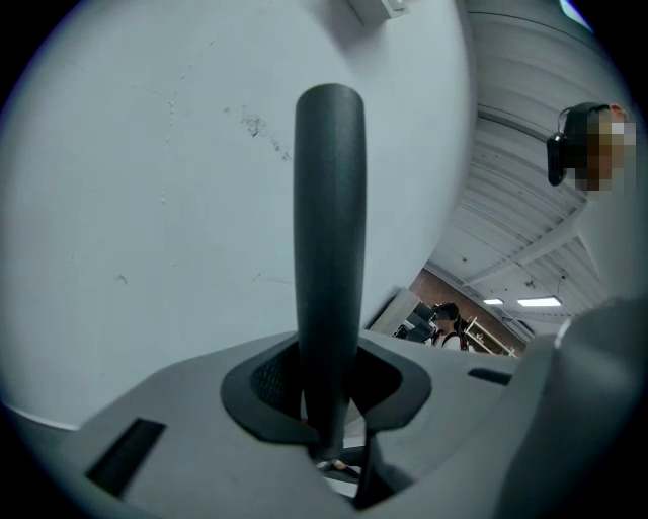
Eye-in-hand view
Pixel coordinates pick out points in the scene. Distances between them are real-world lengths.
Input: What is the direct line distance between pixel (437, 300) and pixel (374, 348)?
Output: The 3D distance between pixel (437, 300) and pixel (374, 348) comes to 6869 millimetres.
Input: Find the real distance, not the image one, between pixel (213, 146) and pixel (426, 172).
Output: The distance of pixel (213, 146) from pixel (426, 172) is about 569 millimetres.
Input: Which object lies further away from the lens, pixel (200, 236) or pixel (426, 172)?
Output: From the camera's viewpoint, the farther of pixel (200, 236) and pixel (426, 172) is pixel (426, 172).
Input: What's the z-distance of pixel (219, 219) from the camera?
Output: The distance between the camera and pixel (219, 219) comes out to 132 millimetres.
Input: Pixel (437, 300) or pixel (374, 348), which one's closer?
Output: Weighing pixel (374, 348) against pixel (437, 300) for camera distance, the nearer is pixel (374, 348).
